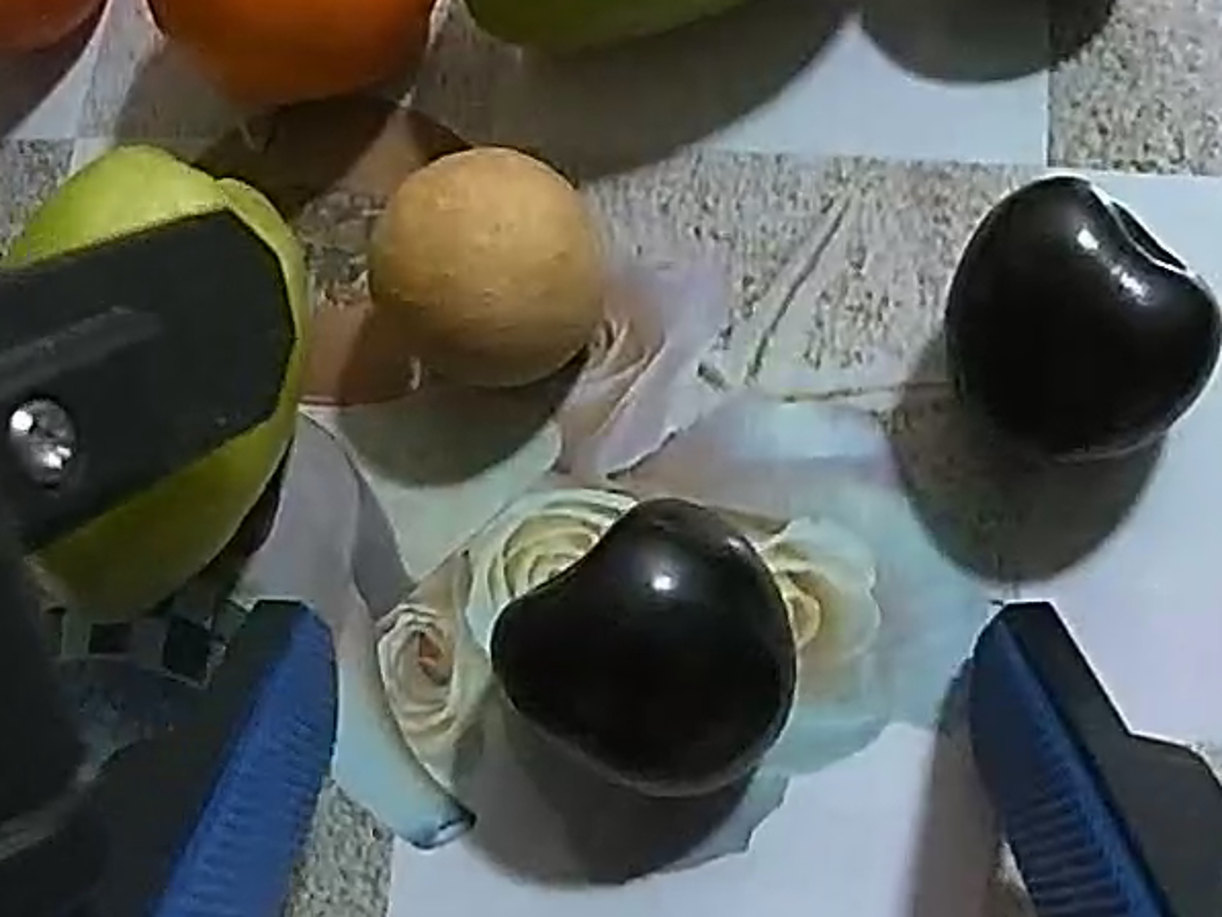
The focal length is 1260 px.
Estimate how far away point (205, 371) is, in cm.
9.7
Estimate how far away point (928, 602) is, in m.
0.129
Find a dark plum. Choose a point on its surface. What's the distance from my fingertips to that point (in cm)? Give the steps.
Where the fingertips would meet: at (652, 650), depth ≈ 12.9 cm
Dark plum: at (645, 674), depth ≈ 11.4 cm
Ahead = object depth - fingertip depth = 11.4 - 12.9 = -1.5 cm
Right of the fingertips ≈ -0.1 cm
Down from the fingertips ≈ -0.2 cm
Total distance = √(ahead² + right² + down²) = √((-1.5)² + (-0.1)² + (-0.2)²) = 1.5 cm
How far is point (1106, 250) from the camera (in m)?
0.112
